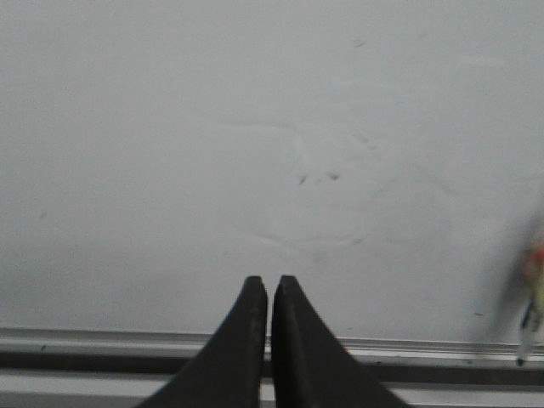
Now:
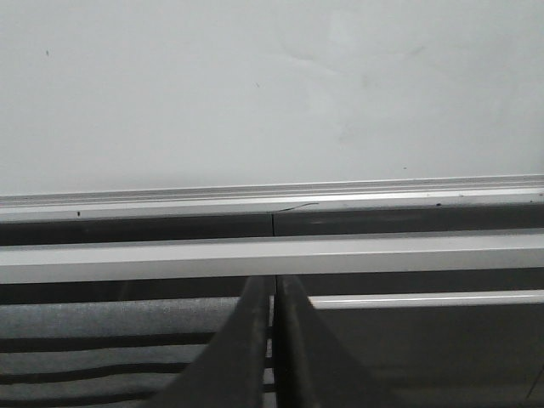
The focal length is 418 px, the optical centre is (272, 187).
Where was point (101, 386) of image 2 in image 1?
out of view
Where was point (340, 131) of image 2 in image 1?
hidden
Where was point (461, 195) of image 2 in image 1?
[397, 356]
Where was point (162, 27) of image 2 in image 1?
[151, 208]
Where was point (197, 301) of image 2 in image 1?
out of view
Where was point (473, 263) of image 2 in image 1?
out of view
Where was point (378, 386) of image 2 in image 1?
on the gripper
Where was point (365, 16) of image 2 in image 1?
[318, 214]
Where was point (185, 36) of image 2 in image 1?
[170, 216]
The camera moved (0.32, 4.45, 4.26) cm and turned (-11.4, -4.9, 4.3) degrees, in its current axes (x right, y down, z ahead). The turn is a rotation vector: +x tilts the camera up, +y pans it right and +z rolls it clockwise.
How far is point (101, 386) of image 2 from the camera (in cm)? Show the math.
Match in image 1: out of view, so can't triangulate
Depth by eye ≈ 37.2 cm
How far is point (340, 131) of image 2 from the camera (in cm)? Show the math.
Match in image 1: hidden, so can't triangulate
Depth by eye ≈ 23.4 cm
